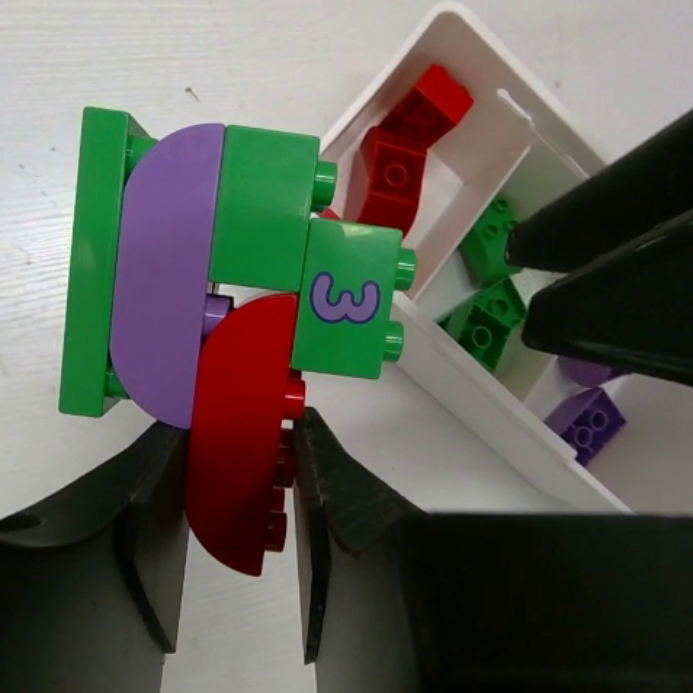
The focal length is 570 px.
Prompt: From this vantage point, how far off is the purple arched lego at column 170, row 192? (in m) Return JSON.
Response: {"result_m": 0.117}

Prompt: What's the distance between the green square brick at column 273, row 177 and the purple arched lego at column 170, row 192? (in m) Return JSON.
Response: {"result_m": 0.021}

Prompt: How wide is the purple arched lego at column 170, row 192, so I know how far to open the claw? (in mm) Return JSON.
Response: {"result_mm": 19}

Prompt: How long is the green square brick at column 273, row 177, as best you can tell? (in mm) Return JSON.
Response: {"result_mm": 31}

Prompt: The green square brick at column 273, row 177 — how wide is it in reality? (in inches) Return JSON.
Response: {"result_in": 0.7}

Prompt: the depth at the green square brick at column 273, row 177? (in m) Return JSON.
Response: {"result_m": 0.116}

